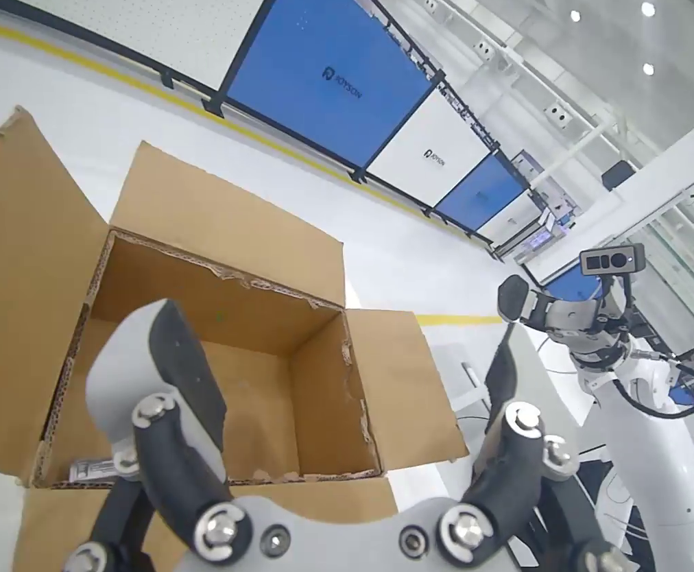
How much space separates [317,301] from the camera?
0.457 metres

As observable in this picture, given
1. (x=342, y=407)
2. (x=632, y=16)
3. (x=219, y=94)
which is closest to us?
(x=342, y=407)

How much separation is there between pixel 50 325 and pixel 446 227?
4.733 m

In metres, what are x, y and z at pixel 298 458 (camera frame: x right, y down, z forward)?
(-0.069, 0.247, 0.449)

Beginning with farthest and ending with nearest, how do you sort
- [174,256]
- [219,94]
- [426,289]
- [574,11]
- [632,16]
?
[574,11]
[632,16]
[426,289]
[219,94]
[174,256]

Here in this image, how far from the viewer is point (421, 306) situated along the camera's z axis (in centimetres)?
259.6

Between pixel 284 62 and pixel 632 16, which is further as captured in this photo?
pixel 632 16

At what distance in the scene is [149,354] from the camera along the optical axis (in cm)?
7.9

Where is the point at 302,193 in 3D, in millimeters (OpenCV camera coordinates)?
(-320, -662, 2403)

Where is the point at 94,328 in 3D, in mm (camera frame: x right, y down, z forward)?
(-307, 50, 382)

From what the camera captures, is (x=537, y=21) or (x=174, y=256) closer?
(x=174, y=256)

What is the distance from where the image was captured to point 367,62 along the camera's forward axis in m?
2.434

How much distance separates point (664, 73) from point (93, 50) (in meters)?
7.289

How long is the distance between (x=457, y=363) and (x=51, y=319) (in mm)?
2478

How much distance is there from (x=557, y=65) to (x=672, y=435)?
7.713m

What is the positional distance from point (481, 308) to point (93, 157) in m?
3.474

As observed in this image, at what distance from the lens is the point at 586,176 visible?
574.0 cm

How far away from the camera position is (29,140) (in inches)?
8.93

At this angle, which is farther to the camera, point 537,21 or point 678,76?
point 537,21

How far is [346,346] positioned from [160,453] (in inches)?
15.04

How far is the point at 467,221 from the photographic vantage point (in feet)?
15.759

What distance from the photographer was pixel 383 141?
3.099m

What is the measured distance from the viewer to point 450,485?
4.935ft
